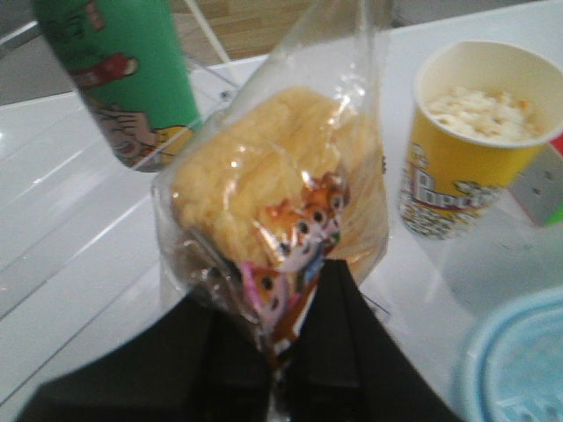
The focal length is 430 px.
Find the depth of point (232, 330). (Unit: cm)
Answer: Maybe 8.9 centimeters.
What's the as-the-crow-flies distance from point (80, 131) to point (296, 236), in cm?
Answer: Around 58.0 centimeters.
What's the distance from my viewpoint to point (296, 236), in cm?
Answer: Roughly 9.9 centimeters.
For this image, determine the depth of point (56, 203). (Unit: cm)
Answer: Point (56, 203) sits about 53.1 centimeters away.
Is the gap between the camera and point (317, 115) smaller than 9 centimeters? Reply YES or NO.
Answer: NO
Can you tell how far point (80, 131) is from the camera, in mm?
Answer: Depth: 598 millimeters.
